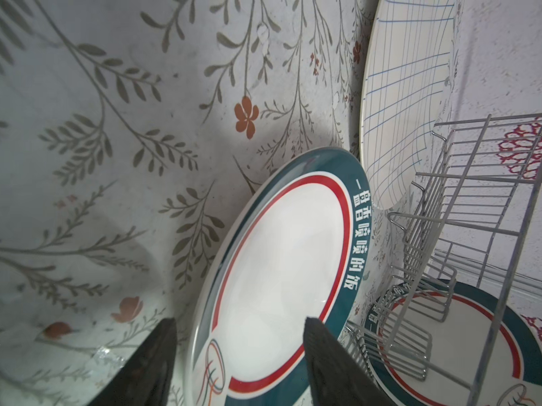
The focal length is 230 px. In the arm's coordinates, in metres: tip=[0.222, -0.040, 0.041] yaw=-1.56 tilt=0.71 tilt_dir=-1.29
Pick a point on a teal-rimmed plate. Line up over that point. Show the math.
Teal-rimmed plate: at (279, 274)
Going straight down, the gripper lands at: (192, 286)
Offset right in the image ≈ 0.066 m
Offset up in the image ≈ -0.019 m, after correcting for the viewing angle (in raw pixels, the point is above the landing spot)
Image right, in the arm's axes = (cos(yaw), sin(yaw)) = (cos(-1.56), sin(-1.56)) = (0.011, -1.000)
Image up, in the arm's axes = (-sin(yaw), cos(yaw)) = (1.000, 0.011)
Move = offset right × image right + offset up × image up = 0.066 × (0.011, -1.000) + (-0.019) × (1.000, 0.011) = (-0.018, -0.066) m
Goal = tip + move = (0.222, -0.040) + (-0.018, -0.066) = (0.204, -0.106) m
Distance to move = √((-0.018)² + (-0.066)²) = 0.068 m
Lined up before moving (within 0.02 m)? 0.068 ≥ 0.02, so no
